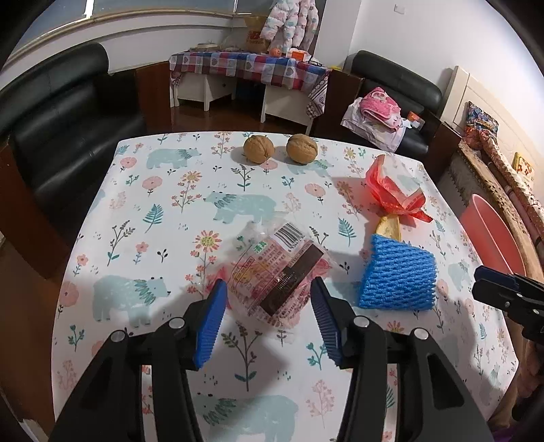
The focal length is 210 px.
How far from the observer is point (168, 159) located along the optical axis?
8.43 inches

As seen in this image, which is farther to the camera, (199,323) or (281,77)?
(281,77)

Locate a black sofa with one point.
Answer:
(51, 112)

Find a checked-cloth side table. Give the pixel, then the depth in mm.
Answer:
(252, 67), 1067 mm

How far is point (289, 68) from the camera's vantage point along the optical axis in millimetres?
1005

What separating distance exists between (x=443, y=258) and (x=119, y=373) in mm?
301

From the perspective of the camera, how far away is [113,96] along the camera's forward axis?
588 millimetres

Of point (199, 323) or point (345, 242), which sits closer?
point (199, 323)

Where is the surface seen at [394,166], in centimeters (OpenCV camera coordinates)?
(20.6, -10.6, 29.3)

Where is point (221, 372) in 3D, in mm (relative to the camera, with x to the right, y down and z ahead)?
(-29, 85, 102)

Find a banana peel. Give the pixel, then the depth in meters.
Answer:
[390, 227], 0.190 meters

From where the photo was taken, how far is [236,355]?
11.1 centimetres

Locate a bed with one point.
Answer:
(503,176)

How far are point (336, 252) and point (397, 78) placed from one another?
1.744m

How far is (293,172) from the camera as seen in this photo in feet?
0.759

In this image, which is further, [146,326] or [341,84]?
[341,84]

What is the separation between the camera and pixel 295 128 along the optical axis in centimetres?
142.5

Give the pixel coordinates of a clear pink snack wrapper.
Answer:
(277, 269)

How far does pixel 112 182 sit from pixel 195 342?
204 mm

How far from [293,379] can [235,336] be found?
46 mm

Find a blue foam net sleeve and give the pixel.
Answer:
[398,279]

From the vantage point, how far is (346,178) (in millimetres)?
245

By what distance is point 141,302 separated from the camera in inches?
4.67
